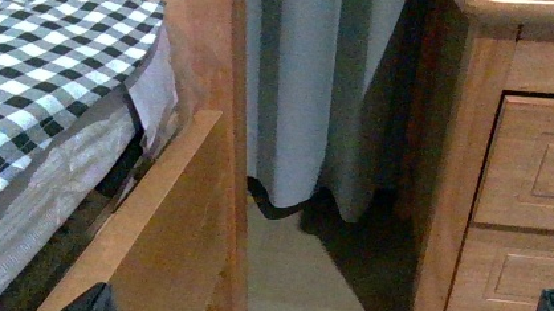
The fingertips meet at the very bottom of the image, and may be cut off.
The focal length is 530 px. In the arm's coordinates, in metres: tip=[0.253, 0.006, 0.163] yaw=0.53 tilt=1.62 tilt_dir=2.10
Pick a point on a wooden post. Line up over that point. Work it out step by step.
Wooden post: pixel (202, 68)
Going straight down, the gripper lands: below the image
Offset right in the image ~ -0.067 m
Offset up in the image ~ 0.349 m
Image right, in the arm's axes = (cos(yaw), sin(yaw)) = (cos(0.53), sin(0.53)) = (0.863, 0.506)
Image up, in the arm's axes = (-sin(yaw), cos(yaw)) = (-0.506, 0.863)
Move = offset right * image right + offset up * image up = -0.067 * (0.863, 0.506) + 0.349 * (-0.506, 0.863) = (-0.234, 0.267) m
New position = tip + move = (0.253, 0.006) + (-0.234, 0.267) = (0.019, 0.273) m
Distance to move = sqrt((-0.234)**2 + 0.267**2) = 0.355 m
Already lined up (within 0.02 m)? 0.355 >= 0.02, so no
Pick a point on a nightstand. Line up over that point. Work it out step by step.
Nightstand: pixel (477, 29)
Going straight down, the gripper lands: below the image
Offset right in the image ~ 0.163 m
Offset up in the image ~ 0.380 m
Image right, in the arm's axes = (cos(yaw), sin(yaw)) = (cos(0.53), sin(0.53)) = (0.863, 0.506)
Image up, in the arm's axes = (-sin(yaw), cos(yaw)) = (-0.506, 0.863)
Move = offset right * image right + offset up * image up = 0.163 * (0.863, 0.506) + 0.380 * (-0.506, 0.863) = (-0.052, 0.410) m
New position = tip + move = (0.253, 0.006) + (-0.052, 0.410) = (0.201, 0.416) m
Distance to move = sqrt((-0.052)**2 + 0.410**2) = 0.413 m
Already lined up (within 0.02 m)? 0.413 >= 0.02, so no
